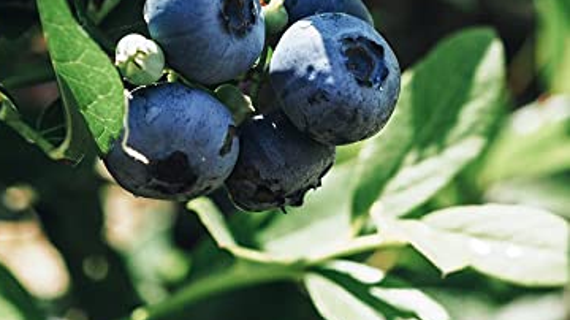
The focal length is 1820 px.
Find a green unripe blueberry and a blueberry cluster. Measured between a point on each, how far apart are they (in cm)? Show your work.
Green unripe blueberry: at (140, 59), depth ~ 21.1 cm
Blueberry cluster: at (258, 54), depth ~ 21.8 cm
Offset in the image plane ~ 1.4 cm
Depth offset = 21.8 - 21.1 = 0.7 cm
Total distance = sqrt(offset in the image plane**2 + depth offset**2) = sqrt(1.4**2 + 0.7**2) = 1.6 cm
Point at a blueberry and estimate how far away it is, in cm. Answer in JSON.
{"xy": [174, 143], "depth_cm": 20.8}
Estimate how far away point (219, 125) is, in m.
0.212
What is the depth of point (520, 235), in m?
0.263
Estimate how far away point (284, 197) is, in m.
0.218
